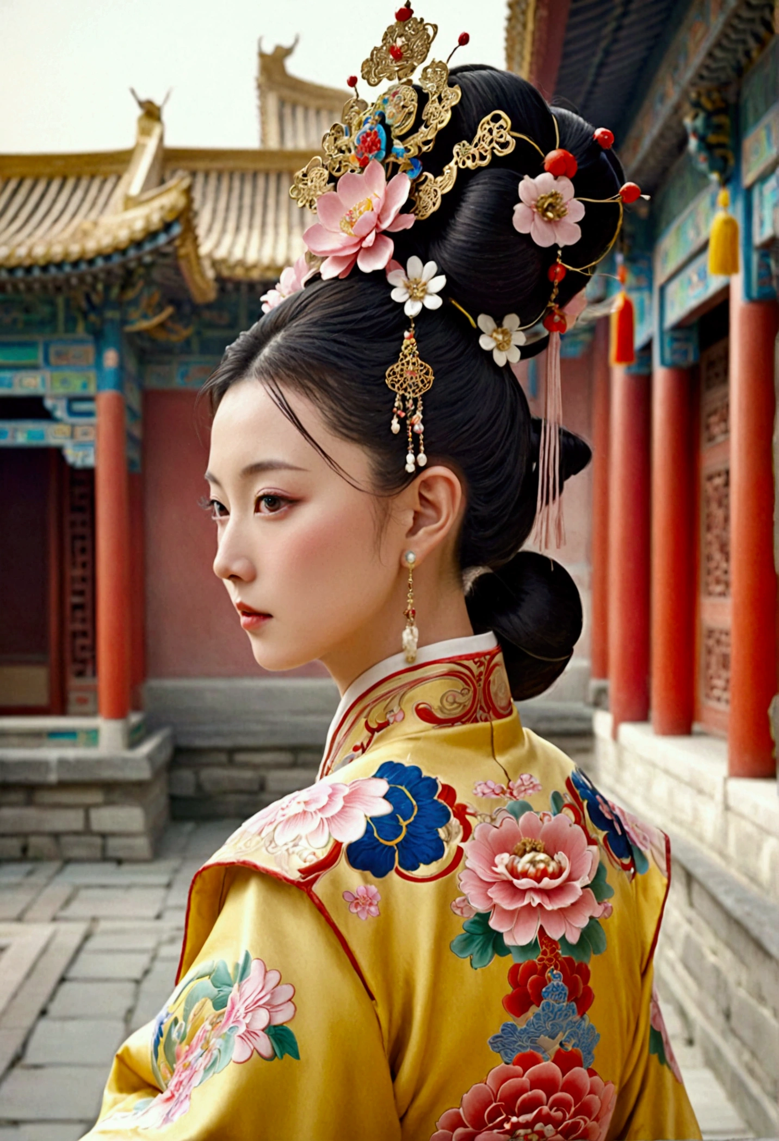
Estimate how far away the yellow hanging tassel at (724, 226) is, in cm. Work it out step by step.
Edges: (723, 186), (722, 275)
True size ≈ 34.8 cm
Apparent size = sqrt((723 - 722)^2 + (275 - 186)^2) = 89 px
Focal length ≈ 990 px
Depth = focal length * true size / apparent size = 990 * 34.8 / 89 = 387.1 cm
